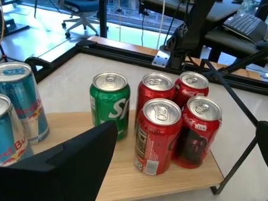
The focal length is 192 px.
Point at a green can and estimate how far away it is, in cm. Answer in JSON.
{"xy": [109, 100], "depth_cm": 28.8}
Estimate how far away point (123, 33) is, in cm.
284.0
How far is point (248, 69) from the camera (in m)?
0.813
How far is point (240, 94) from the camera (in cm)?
64.6
